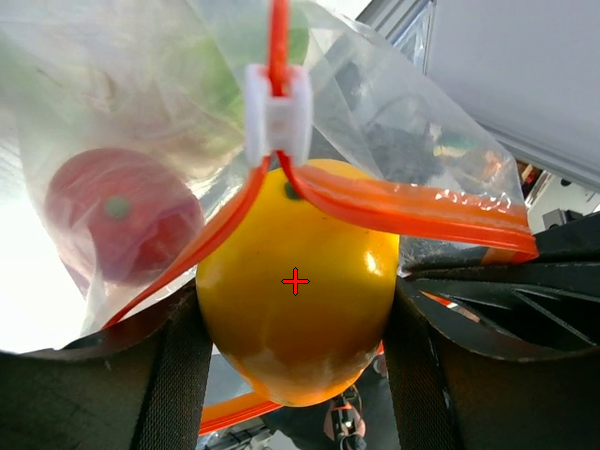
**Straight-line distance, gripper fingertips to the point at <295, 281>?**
5.3 centimeters

